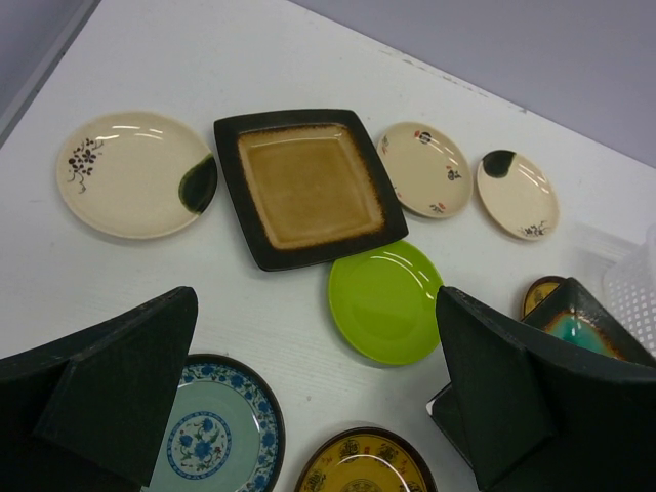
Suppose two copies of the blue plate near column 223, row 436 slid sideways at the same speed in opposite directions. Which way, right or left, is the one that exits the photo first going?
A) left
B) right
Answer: A) left
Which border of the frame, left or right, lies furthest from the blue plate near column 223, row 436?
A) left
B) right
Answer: B) right
